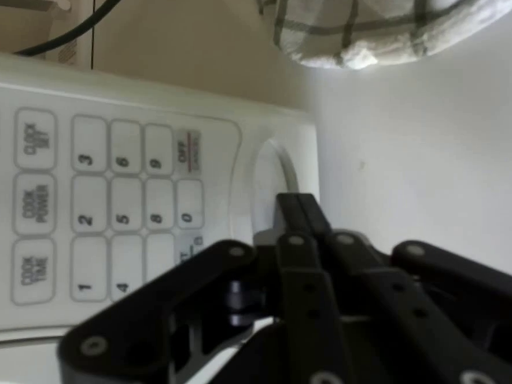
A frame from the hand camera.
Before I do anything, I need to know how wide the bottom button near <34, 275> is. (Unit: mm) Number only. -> 11
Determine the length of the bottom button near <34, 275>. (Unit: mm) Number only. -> 18
